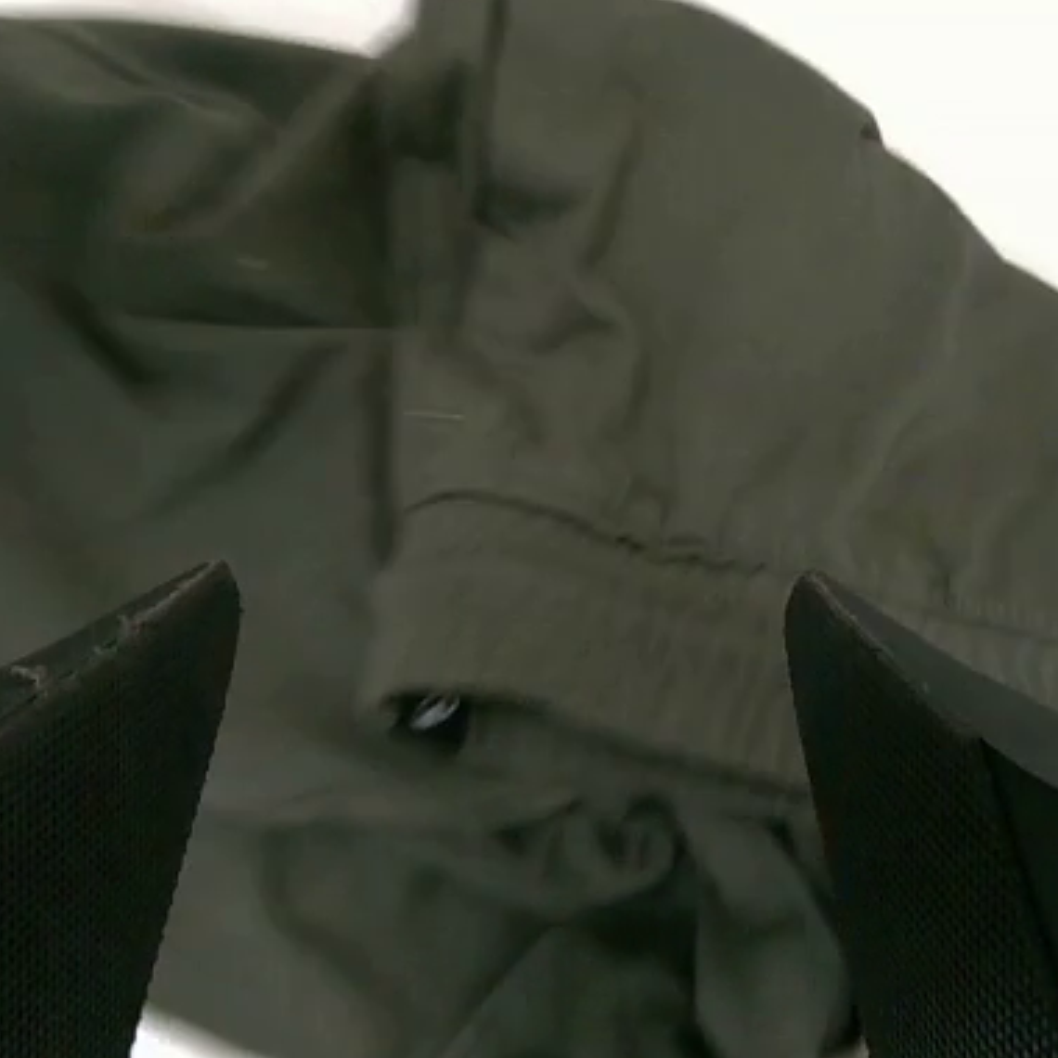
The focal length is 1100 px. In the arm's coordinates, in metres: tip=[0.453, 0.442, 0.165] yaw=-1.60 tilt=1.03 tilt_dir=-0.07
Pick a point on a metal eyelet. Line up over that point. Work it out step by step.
Metal eyelet: at (435, 719)
Spot straight below the gripper: (499, 603)
Error right in the image ≈ -0.013 m
Error up in the image ≈ -0.024 m
Image right, in the arm's axes = (cos(yaw), sin(yaw)) = (cos(-1.60), sin(-1.60)) = (-0.029, -1.000)
Image up, in the arm's axes = (-sin(yaw), cos(yaw)) = (1.000, -0.029)
Move = error right · image right + error up · image up = -0.013 · (-0.029, -1.000) + (-0.024) · (1.000, -0.029) = (-0.024, 0.014) m
Goal = tip + move = (0.453, 0.442) + (-0.024, 0.014) = (0.429, 0.456) m
Distance to move = √((-0.024)² + 0.014²) = 0.028 m
Already lined up (within 0.02 m)? 0.028 ≥ 0.02, so no
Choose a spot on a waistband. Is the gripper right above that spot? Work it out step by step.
Waistband: at (750, 655)
Spot straight below the gripper: (499, 603)
Error right in the image ≈ 0.054 m
Error up in the image ≈ -0.009 m
Image right, in the arm's axes = (cos(yaw), sin(yaw)) = (cos(-1.60), sin(-1.60)) = (-0.029, -1.000)
Image up, in the arm's axes = (-sin(yaw), cos(yaw)) = (1.000, -0.029)
Move = error right · image right + error up · image up = 0.054 · (-0.029, -1.000) + (-0.009) · (1.000, -0.029) = (-0.011, -0.054) m
Goal = tip + move = (0.453, 0.442) + (-0.011, -0.054) = (0.442, 0.388) m
Distance to move = √((-0.011)² + (-0.054)²) = 0.055 m
Lined up (within 0.02 m)? 0.055 ≥ 0.02, so no
